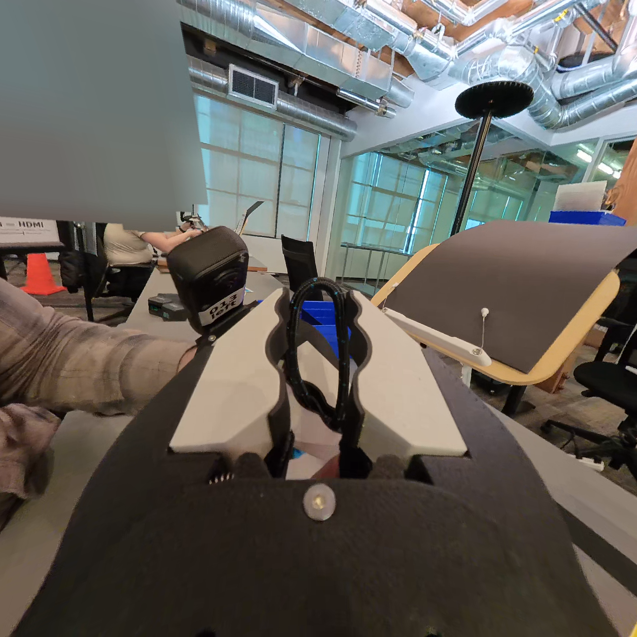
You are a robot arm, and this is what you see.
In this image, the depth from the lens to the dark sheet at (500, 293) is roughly 44.5 cm.
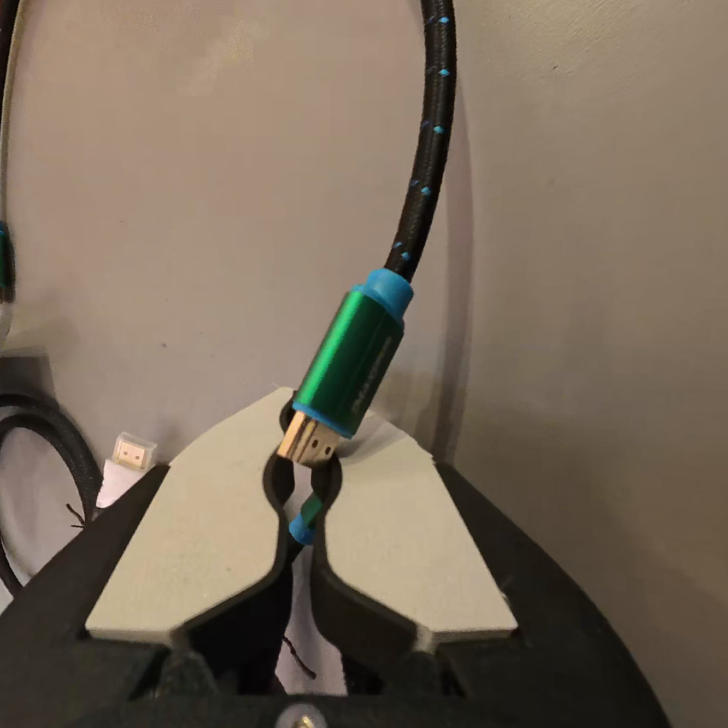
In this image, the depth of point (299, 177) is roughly 15.2 cm.
